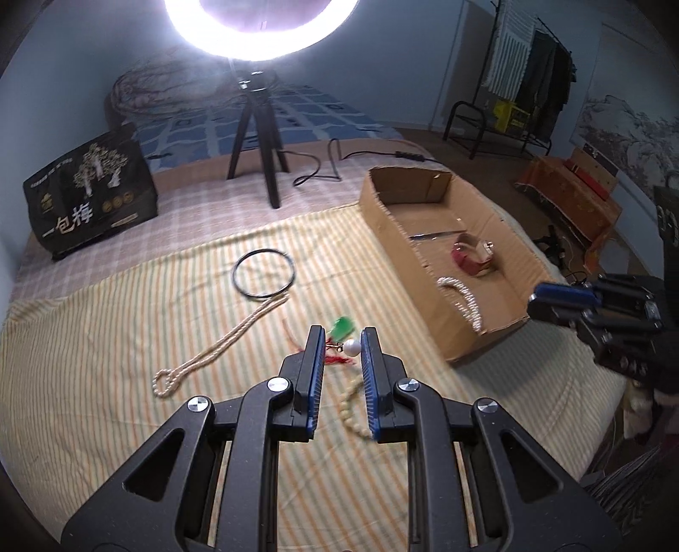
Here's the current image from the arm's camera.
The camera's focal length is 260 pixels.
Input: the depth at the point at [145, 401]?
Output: 162 millimeters.
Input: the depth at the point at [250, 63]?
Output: 253 millimeters.
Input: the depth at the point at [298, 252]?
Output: 306 millimeters.
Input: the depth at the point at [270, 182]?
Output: 363 millimeters.
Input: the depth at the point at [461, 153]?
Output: 1642 millimeters.
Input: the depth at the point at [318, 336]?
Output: 111 millimeters.
